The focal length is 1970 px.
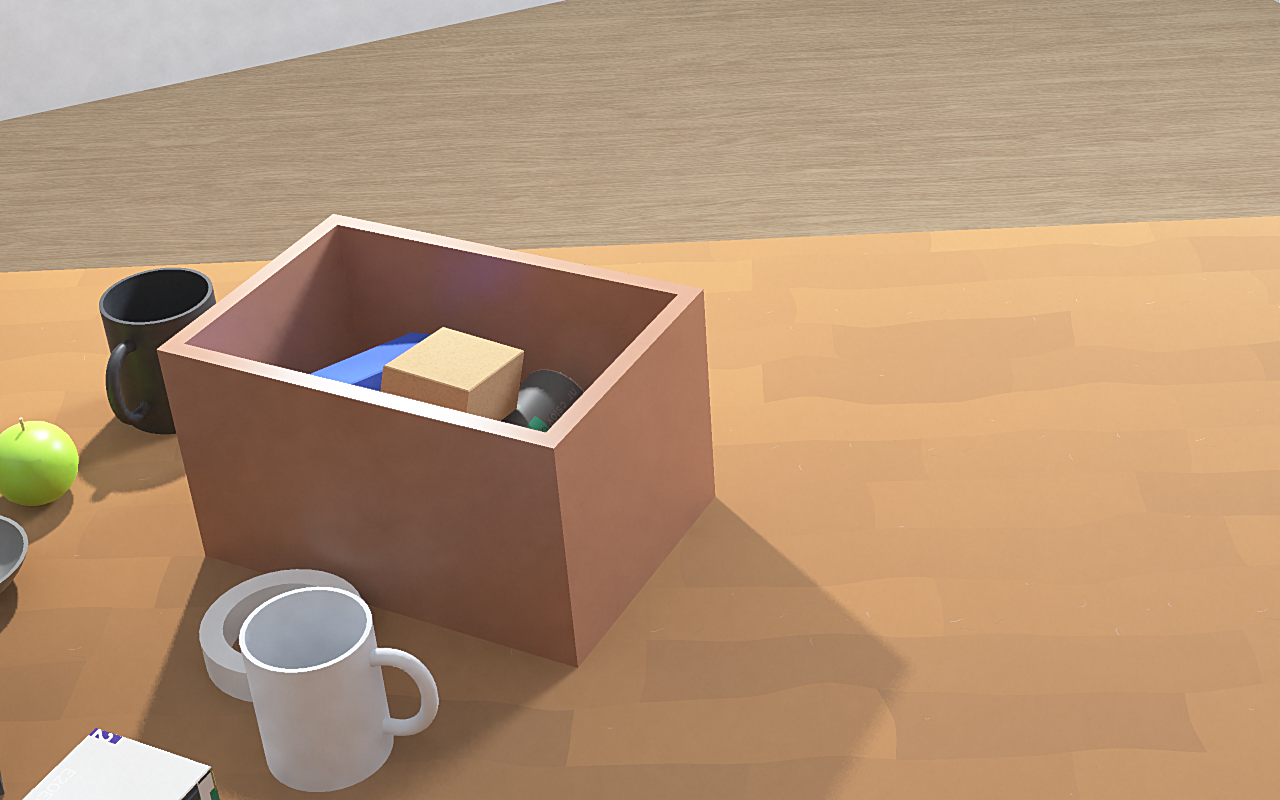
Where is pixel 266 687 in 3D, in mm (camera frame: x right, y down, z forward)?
(-216, 166, 1140)

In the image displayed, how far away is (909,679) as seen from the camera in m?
1.226

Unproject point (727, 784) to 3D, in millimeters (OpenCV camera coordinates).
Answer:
(51, 226, 1160)

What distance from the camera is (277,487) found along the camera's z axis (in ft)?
4.281

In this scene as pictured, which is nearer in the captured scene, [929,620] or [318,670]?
[318,670]

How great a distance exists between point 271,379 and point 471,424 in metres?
0.148

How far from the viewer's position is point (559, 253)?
1.715m

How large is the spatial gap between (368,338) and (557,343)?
0.554ft

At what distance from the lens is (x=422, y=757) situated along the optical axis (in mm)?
1197

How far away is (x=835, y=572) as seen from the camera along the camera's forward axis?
1319 millimetres

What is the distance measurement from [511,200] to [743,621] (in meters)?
2.631

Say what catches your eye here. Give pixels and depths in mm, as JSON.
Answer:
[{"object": "mug", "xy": [328, 701], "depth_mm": 1142}]

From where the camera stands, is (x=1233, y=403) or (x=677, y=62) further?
(x=677, y=62)

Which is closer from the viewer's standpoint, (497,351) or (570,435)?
(570,435)

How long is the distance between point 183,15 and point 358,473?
10.934ft

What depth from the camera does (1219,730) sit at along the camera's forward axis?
1170 millimetres

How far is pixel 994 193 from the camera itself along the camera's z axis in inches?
146.87

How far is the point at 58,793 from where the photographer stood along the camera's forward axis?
3.719 feet
